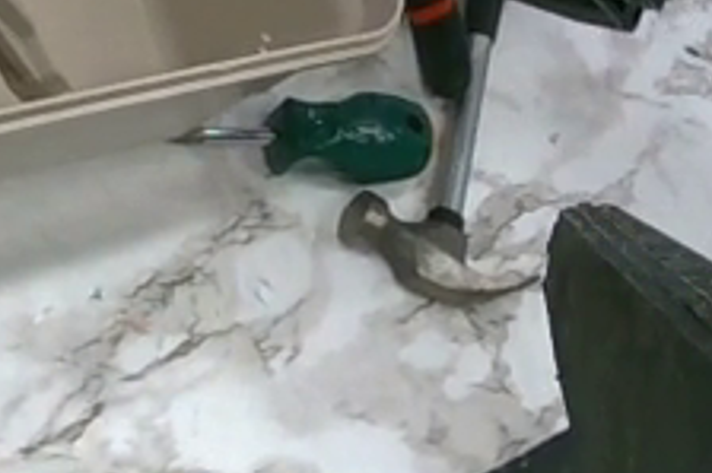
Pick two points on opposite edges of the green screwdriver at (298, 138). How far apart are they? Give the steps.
Actual size ≈ 9.0 cm
Endpoints: (179, 138), (430, 138)
Size in the image = 430 − 179 = 251 px
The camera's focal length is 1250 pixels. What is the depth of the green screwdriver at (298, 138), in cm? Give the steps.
Distance = focal length × actual size / size in the image = 1250 × 9.0 / 251 = 44.8 cm
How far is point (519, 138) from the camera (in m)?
0.52
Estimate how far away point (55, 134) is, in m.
0.32
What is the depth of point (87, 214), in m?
0.41
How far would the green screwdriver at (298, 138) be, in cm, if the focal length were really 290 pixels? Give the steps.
Distance = focal length × actual size / size in the image = 290 × 9.0 / 251 = 10.4 cm
